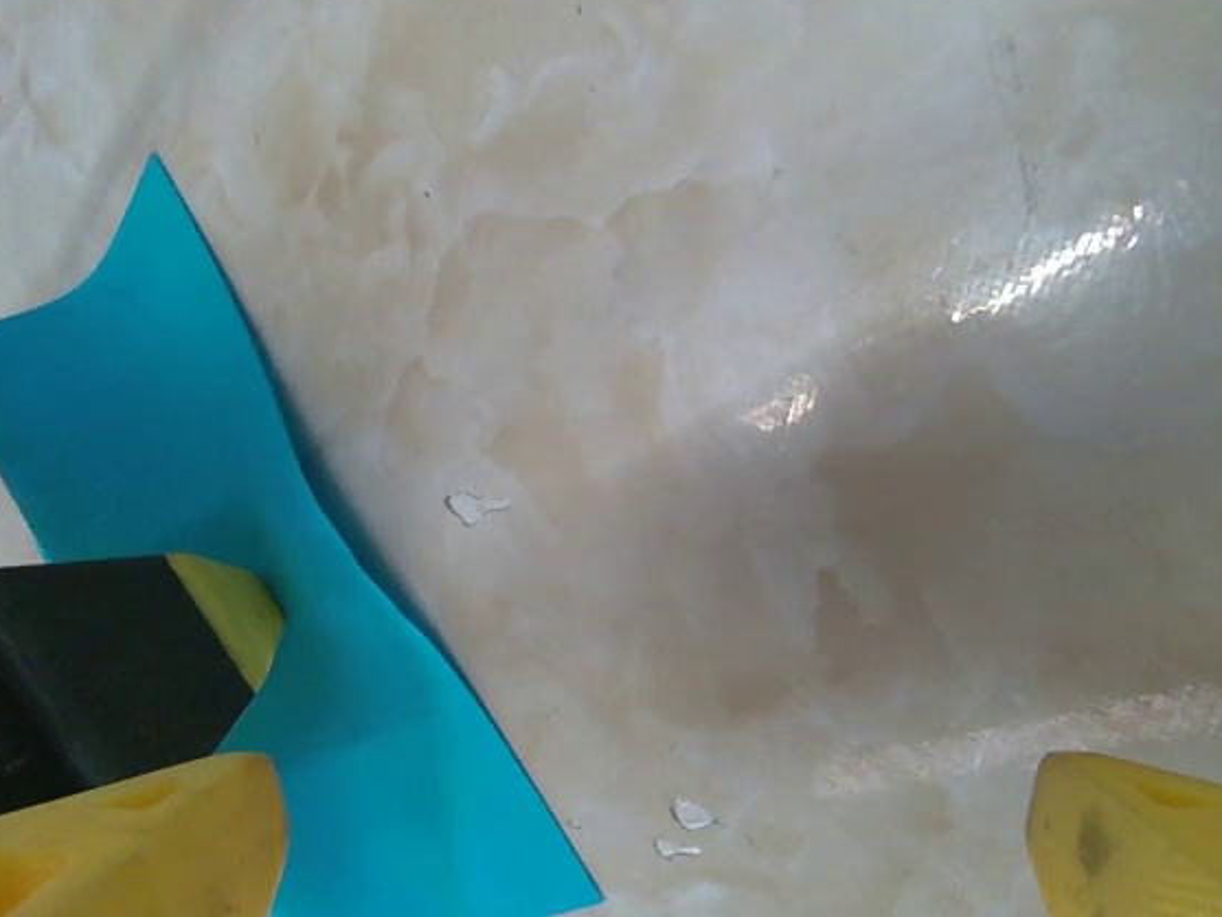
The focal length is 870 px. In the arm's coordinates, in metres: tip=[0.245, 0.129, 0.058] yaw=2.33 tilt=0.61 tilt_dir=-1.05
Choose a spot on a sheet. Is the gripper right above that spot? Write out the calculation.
Sheet: at (148, 439)
Spot straight below the gripper: (837, 614)
Gap right in the picture ≈ -0.190 m
Gap up in the picture ≈ 0.001 m
Picture right, in the arm's axes = (cos(yaw), sin(yaw)) = (cos(2.33), sin(2.33)) = (-0.688, 0.725)
Picture up, in the arm's axes = (-sin(yaw), cos(yaw)) = (-0.725, -0.688)
Move = gap right × picture right + gap up × picture up = -0.190 × (-0.688, 0.725) + 0.001 × (-0.725, -0.688) = (0.130, -0.138) m
New position = tip + move = (0.245, 0.129) + (0.130, -0.138) = (0.375, -0.009) m
Length of the move = √(0.130² + (-0.138)²) = 0.190 m
Lined up (within 0.02 m)? 0.190 ≥ 0.02, so no
